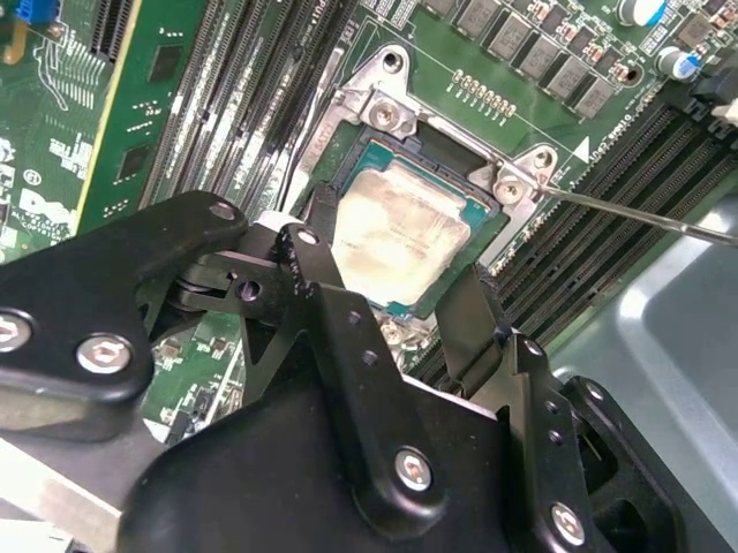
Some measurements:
Depth estimate for pixel x=563, y=38, please. In inches, please.
4.9 in from the camera.
Give the depth of pixel x=82, y=427 relative to the camera. In inches, please.
2.2 in.
What's the depth of pixel x=29, y=54 in this frame, in inches?
It's about 5.0 in away.
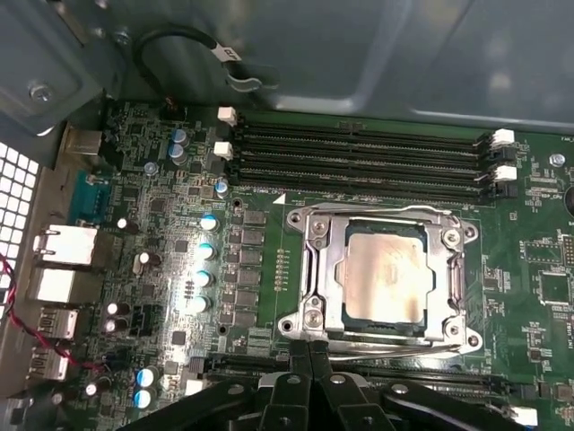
Depth estimate for pixel x=195, y=153, please. In inches, please.
7.8 in from the camera.
Give the depth of pixel x=93, y=337 relative to the camera. In inches, please.
6.9 in.
What's the depth of pixel x=69, y=230 in this frame, in inches?
It's about 6.3 in away.
